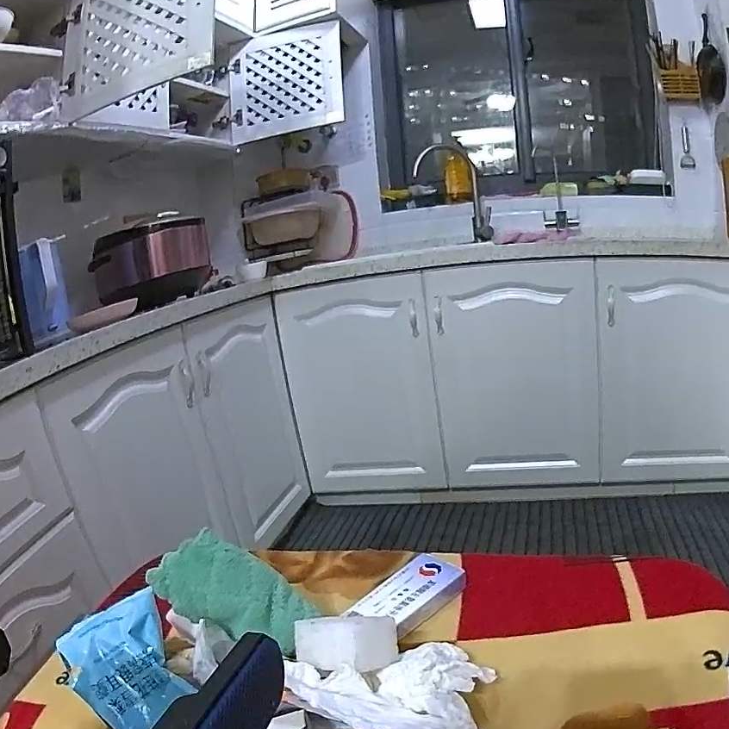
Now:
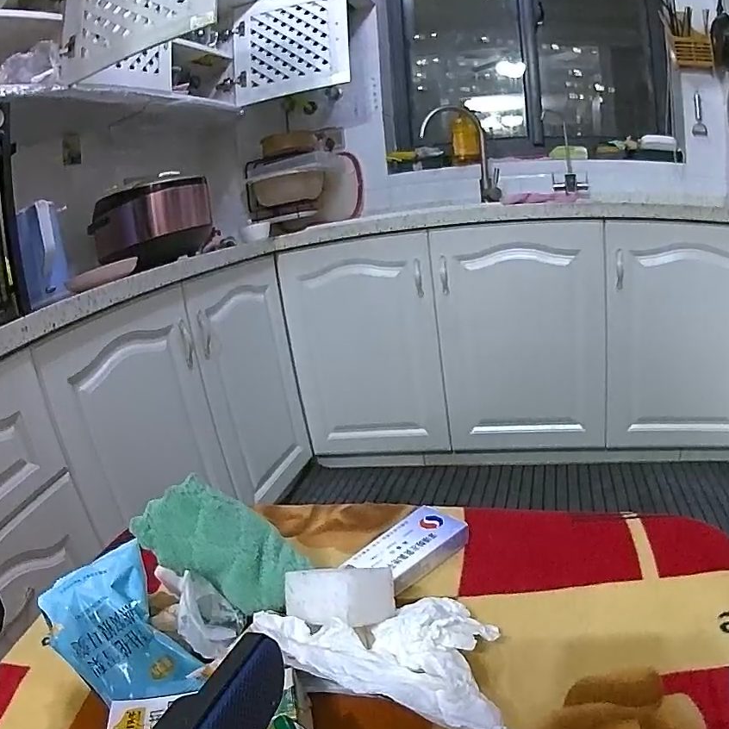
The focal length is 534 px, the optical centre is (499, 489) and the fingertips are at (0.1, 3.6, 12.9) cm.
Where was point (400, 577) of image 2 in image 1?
[402, 623]
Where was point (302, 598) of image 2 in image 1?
[311, 645]
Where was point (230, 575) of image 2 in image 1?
[242, 622]
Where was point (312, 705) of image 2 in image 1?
out of view
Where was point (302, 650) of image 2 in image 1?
[313, 694]
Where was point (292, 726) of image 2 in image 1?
out of view
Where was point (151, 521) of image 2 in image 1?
[167, 572]
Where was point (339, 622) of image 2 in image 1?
[346, 668]
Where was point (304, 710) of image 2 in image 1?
out of view
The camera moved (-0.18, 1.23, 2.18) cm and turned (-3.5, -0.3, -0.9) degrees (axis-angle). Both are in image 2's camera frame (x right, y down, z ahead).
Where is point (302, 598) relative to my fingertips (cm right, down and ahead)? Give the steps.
Same point in image 1: (311, 645)
Lens distortion: too large to triangulate
Depth by eye ≈ 28.2 cm
Right of the camera ≈ -11.1 cm
Down from the camera ≈ 6.1 cm
From the fingertips = (right, down, depth) − fingertips = (-11.1, 6.1, 28.2) − (0.1, 3.6, 12.9) = (-11.2, 2.5, 15.3) cm
Between the fingers? no
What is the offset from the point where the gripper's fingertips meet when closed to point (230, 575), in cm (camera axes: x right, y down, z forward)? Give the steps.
Same point in image 1: (242, 622)
Lens distortion: too large to triangulate
Depth by eye ≈ 29.2 cm
Right of the camera ≈ -16.4 cm
Down from the camera ≈ 5.2 cm
From the fingertips = (right, down, depth) − fingertips = (-16.4, 5.2, 29.2) − (0.1, 3.6, 12.9) = (-16.5, 1.6, 16.3) cm
Between the fingers? no
